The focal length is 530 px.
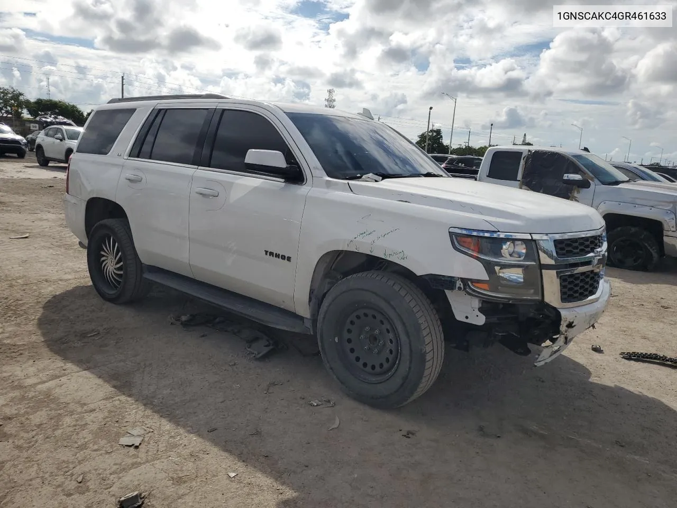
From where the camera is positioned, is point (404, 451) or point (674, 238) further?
point (674, 238)

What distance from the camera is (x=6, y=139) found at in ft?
79.1

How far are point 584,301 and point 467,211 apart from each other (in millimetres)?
950

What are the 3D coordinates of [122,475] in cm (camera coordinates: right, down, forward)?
(-110, 113, 270)

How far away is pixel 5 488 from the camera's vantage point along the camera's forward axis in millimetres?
2572

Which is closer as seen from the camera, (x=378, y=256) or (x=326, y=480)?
(x=326, y=480)

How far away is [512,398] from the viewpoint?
12.7 ft

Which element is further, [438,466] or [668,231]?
[668,231]

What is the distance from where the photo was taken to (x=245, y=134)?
4.17 m

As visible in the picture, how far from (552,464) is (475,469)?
470 millimetres

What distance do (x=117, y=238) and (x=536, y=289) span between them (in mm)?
3755

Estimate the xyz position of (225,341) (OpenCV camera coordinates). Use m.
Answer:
(-0.97, 0.74, 4.55)

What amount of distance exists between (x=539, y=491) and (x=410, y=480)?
0.67 m

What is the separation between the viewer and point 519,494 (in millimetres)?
2723

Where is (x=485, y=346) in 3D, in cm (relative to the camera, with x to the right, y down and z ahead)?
(93, 58, 336)

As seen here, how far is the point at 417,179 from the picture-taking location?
3922mm

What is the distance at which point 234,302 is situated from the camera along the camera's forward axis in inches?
165

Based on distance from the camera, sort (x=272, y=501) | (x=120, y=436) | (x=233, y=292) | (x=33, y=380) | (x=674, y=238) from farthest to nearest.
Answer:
(x=674, y=238) > (x=233, y=292) > (x=33, y=380) > (x=120, y=436) > (x=272, y=501)

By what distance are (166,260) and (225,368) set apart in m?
1.22

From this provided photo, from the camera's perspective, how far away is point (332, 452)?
9.88ft

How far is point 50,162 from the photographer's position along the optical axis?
2559 cm

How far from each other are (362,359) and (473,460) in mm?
925

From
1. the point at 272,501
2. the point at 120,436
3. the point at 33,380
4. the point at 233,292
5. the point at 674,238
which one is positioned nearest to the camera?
the point at 272,501
